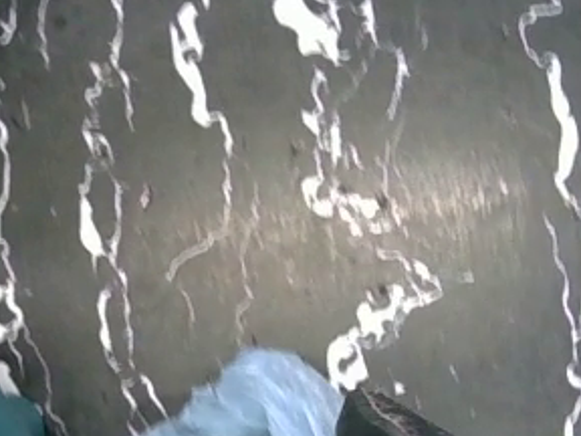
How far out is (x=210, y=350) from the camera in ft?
1.222

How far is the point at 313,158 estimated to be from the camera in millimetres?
379

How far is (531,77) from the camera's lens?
1.238ft

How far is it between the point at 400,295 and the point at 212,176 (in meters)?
0.093

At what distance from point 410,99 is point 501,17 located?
0.048 metres

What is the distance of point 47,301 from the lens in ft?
1.243

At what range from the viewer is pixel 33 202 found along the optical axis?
38.5cm

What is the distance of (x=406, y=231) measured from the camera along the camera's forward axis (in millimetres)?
373

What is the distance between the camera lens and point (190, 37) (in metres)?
0.388

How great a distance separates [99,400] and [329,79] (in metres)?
0.169

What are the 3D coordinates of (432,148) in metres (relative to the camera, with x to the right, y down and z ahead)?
(0.056, -0.027, 0.377)

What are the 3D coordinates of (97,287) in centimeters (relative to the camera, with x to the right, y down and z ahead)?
(-8.6, 3.0, 37.8)

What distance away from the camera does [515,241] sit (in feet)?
1.216

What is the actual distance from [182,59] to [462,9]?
0.383 feet

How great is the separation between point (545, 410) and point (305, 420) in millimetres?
106

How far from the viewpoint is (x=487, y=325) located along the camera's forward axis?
0.367 m

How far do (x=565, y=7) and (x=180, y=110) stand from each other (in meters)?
0.159

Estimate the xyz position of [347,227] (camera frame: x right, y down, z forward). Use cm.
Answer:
(2.2, 0.4, 37.5)
